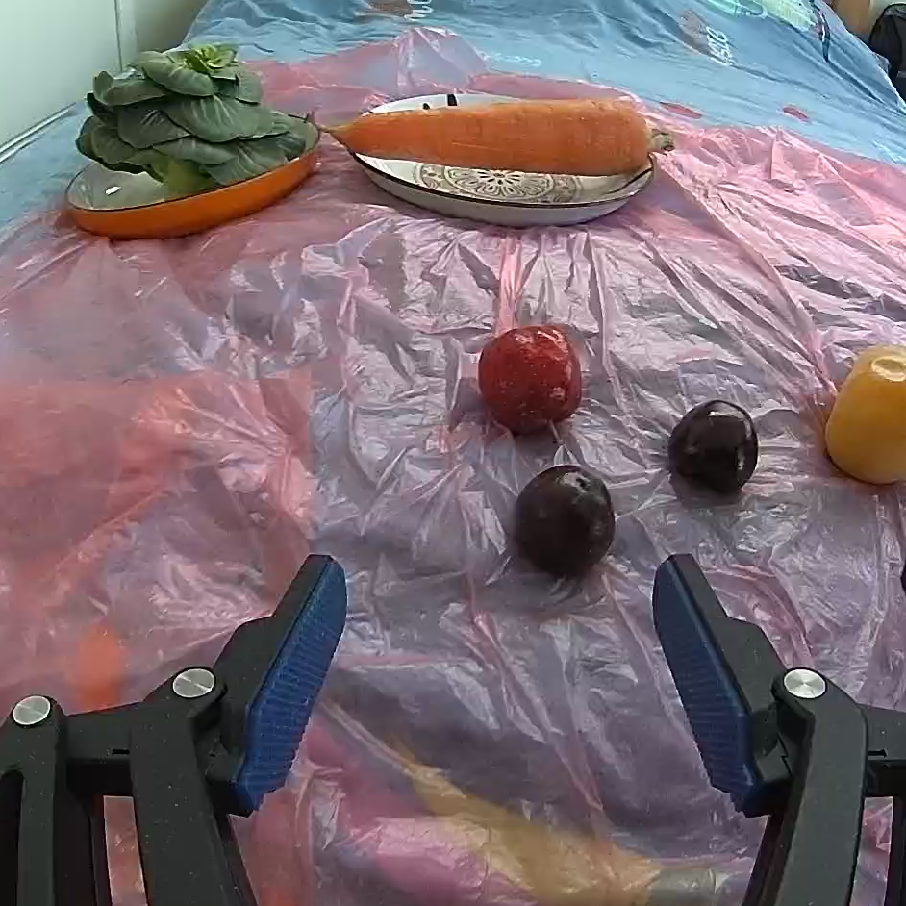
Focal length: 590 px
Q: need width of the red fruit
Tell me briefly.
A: Somewhere near 1.3 inches.
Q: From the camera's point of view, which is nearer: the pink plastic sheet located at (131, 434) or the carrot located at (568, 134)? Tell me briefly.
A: The pink plastic sheet.
